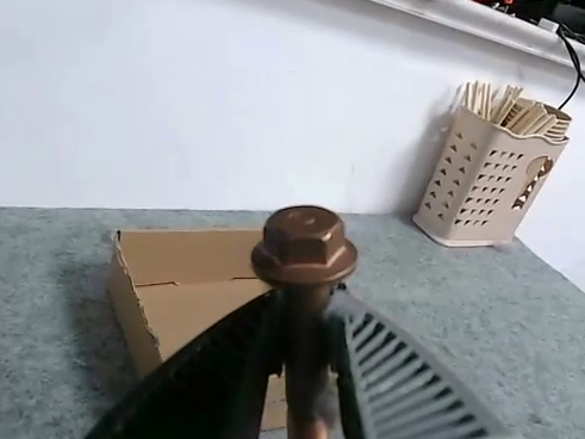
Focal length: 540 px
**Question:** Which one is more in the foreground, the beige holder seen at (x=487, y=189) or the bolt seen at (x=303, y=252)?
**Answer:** The closer one is the bolt.

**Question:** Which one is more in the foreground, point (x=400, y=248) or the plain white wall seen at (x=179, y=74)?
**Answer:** The closer one is the plain white wall seen at (x=179, y=74).

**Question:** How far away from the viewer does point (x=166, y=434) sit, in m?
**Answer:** I'd say 0.088 metres.

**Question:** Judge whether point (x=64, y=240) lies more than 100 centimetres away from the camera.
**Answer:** no

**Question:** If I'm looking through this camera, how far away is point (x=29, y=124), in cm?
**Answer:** Maybe 43.1 centimetres.

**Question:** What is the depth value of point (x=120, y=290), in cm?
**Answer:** Point (x=120, y=290) sits about 36.4 centimetres away.

